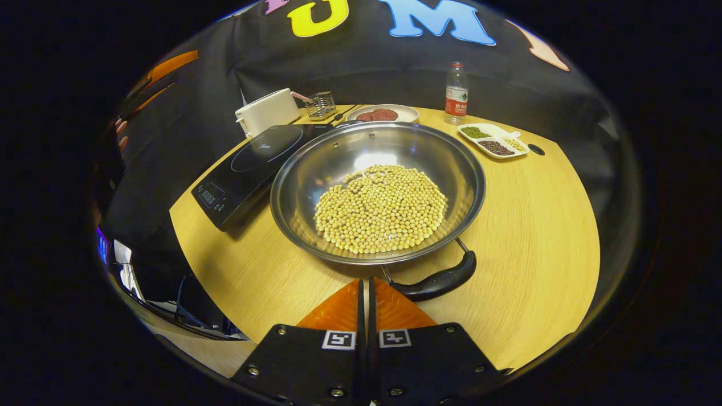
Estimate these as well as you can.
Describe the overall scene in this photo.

A wide, round fisheye view shows a light wooden table with a large metal pan full of pale round beans or beads at its center. Around the pan are a black cooktop, a white appliance, a plate with reddish food, a plastic bottle and a divided white dish. Dark fabric with colorful letters hangs behind the table, and a gripper with orange fingers reaches in from the bottom.

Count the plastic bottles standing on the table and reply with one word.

One

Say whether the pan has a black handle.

Yes, the pan has a black handle.

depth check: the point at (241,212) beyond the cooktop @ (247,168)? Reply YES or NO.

NO

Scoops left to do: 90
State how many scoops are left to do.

There are 90 scoops left to do.

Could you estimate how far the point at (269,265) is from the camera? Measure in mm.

~217 millimetres

